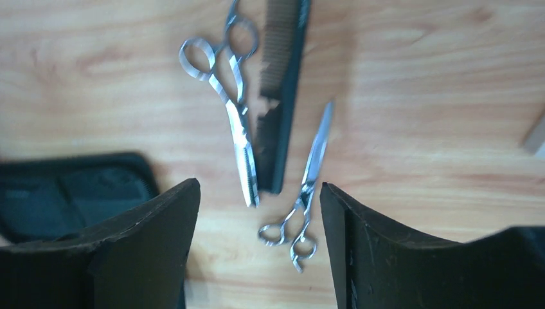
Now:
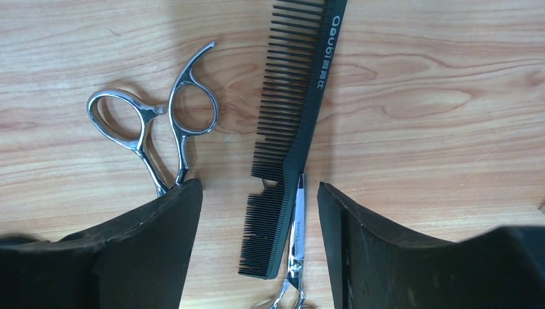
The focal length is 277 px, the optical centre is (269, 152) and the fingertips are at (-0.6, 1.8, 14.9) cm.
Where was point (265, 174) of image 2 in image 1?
[269, 95]
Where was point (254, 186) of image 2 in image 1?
[261, 109]
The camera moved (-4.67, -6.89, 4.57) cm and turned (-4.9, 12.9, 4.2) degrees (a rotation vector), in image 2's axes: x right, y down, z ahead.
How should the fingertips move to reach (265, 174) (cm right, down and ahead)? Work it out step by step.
Match in image 1: (269, 95)
Lens distortion: small
Corrected for the turn = (269, 95) rotated by (4.9, -12.9, -4.2) degrees = (200, 70)
Shift in y = 70 - 174 = -104 px
Pixels from centre = 70 - 152 = -82 px
Depth = (focal length × move down - pixels from centre × move ahead) / shift = (277 × (-6.89) - (-82) × 4.57) / (-104) = (-1908.53 - (-374.74)) / (-104) = -1533.79 / (-104) = 14.7 cm
Right of the camera = (x - centre x) × depth / focal length = (265 - 269) × 14.7 / 277 = -0.2 cm
Down from the camera = (y - centre y) × depth / focal length = (174 - 152) × 14.7 / 277 = 1.2 cm
From the fingertips = (right, down, depth) - fingertips = (-0.2, 1.2, 14.7) - (-0.6, 1.8, 14.9) = (0.4, -0.6, -0.2) cm
Between the fingers? yes
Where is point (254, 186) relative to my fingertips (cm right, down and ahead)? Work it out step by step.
Match in image 1: (261, 109)
Lens distortion: small
Corrected for the turn = (261, 109) rotated by (4.9, -12.9, -4.2) degrees = (192, 85)
Shift in y = 85 - 186 = -101 px
Pixels from centre = 85 - 152 = -67 px
Depth = (focal length × move down - pixels from centre × move ahead) / shift = (277 × (-6.89) - (-67) × 4.57) / (-101) = (-1908.53 - (-306.19)) / (-101) = -1602.34 / (-101) = 15.9 cm
Right of the camera = (x - centre x) × depth / focal length = (254 - 269) × 15.9 / 277 = -0.9 cm
Down from the camera = (y - centre y) × depth / focal length = (186 - 152) × 15.9 / 277 = 2.0 cm
From the fingertips = (right, down, depth) - fingertips = (-0.9, 2.0, 15.9) - (-0.6, 1.8, 14.9) = (-0.3, 0.2, 1.0) cm
Between the fingers? yes
